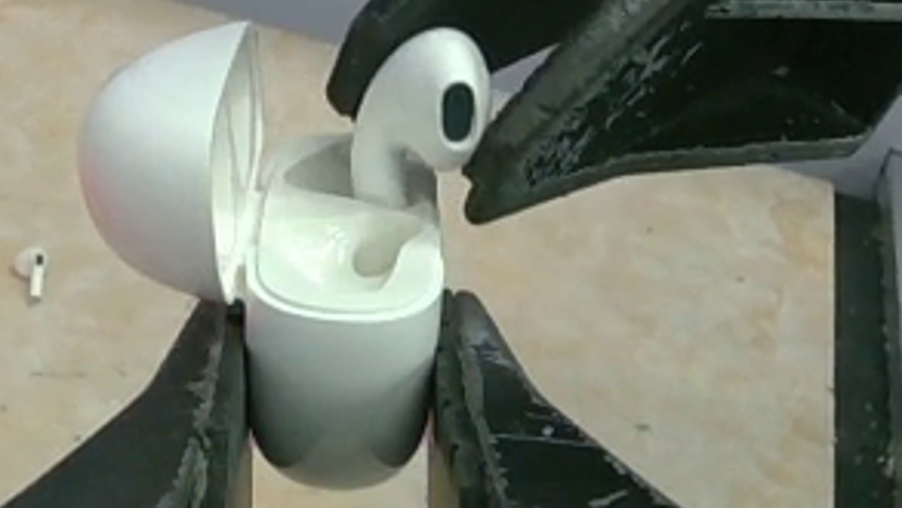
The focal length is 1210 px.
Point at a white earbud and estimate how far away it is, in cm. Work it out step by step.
Location: (417, 103)
Edge pixels: (384, 202), (459, 33)
Span in pixels = √((459 − 384)² + (202 − 33)²) = 185 px
True span ≈ 2.0 cm
Distance = focal length × true span / span in pixels = 1210 × 2.0 / 185 = 13.1 cm
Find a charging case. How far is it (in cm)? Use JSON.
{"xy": [343, 392], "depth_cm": 11.9}
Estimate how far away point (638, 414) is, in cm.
54.8
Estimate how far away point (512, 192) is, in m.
0.13
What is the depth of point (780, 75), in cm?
17.2
